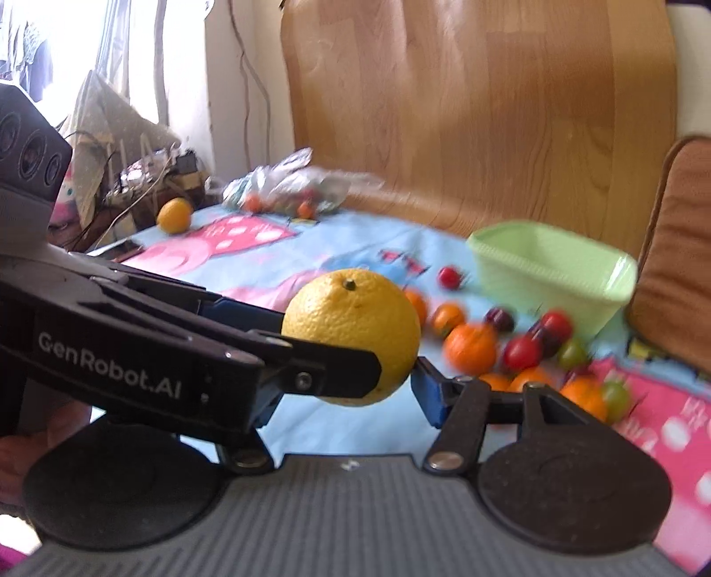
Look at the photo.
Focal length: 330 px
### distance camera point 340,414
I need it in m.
0.197 m

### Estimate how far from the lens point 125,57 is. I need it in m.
1.219 m

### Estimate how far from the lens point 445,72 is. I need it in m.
0.409 m

